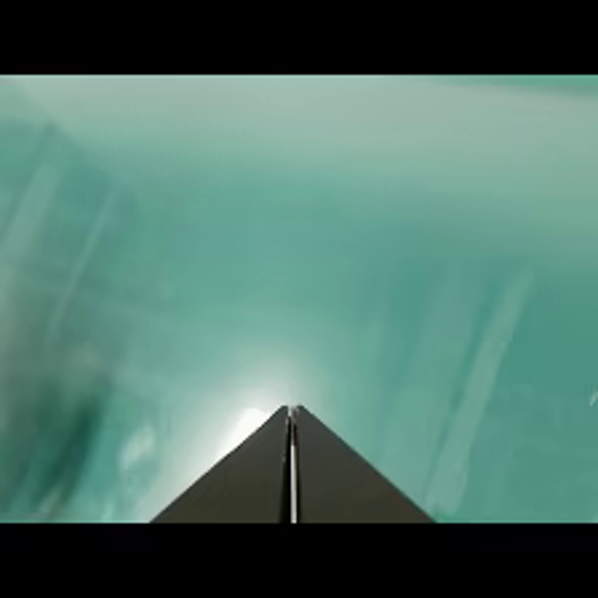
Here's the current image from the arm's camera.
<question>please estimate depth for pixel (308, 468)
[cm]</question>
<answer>14.6 centimetres</answer>
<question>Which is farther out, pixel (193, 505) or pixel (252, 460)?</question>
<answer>Pixel (252, 460)</answer>
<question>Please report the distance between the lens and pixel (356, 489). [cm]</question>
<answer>11.8 centimetres</answer>
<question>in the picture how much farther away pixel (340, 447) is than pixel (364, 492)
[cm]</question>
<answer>2.3 centimetres</answer>
